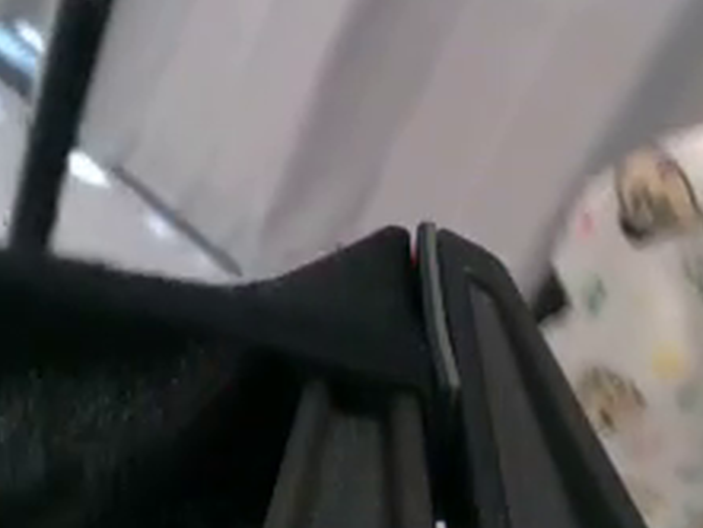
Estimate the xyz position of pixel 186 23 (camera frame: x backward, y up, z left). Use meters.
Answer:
(-1.754, 0.410, 0.284)

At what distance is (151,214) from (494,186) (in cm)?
69.0

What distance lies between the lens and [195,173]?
72.76 inches

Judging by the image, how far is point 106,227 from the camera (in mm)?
1847

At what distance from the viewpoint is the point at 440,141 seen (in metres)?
1.575

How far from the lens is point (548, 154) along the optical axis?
4.867 ft

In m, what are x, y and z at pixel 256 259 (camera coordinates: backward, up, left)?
(-1.800, 0.009, 0.170)

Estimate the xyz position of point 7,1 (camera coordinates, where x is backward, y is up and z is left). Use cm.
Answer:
(-195.7, 50.3, 66.0)

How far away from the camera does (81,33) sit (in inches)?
34.15

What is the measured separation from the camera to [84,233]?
5.901 feet

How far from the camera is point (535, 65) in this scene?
4.760 feet

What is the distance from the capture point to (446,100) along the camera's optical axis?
1.545 metres

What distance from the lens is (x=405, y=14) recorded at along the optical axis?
1532 millimetres

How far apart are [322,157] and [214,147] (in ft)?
0.743
